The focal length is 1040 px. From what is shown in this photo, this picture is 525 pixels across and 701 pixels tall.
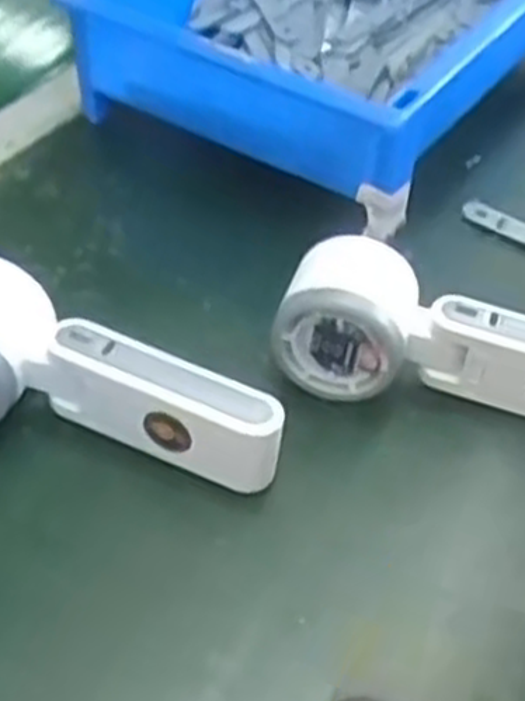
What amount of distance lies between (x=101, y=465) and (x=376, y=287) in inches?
5.54

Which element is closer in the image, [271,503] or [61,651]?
[61,651]

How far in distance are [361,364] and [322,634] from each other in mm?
128

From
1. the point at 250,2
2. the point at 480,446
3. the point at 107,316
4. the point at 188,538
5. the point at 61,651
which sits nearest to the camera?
the point at 61,651

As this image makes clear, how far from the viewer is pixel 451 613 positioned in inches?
15.59

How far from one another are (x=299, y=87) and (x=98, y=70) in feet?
0.46

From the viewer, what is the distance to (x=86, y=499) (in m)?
0.42

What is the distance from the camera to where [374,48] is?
24.55 inches

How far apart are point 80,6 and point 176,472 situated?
267 mm

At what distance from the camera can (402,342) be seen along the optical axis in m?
0.45

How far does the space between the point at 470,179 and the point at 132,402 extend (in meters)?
0.29

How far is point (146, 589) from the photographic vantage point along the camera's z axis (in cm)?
38.9

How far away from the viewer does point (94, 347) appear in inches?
16.89

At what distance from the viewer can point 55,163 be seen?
595mm

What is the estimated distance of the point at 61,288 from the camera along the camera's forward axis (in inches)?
20.53

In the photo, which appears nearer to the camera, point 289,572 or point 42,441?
point 289,572

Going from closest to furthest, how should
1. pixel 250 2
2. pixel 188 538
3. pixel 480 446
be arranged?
pixel 188 538 < pixel 480 446 < pixel 250 2

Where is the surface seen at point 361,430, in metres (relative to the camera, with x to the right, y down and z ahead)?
(0.044, 0.036, 0.464)

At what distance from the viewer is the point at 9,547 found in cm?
40.4

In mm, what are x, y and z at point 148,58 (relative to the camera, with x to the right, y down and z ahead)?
(-60, -154, 554)

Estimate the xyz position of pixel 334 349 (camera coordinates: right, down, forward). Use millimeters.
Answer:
(32, -1, 455)

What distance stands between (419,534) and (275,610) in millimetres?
71

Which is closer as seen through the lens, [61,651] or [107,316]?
[61,651]
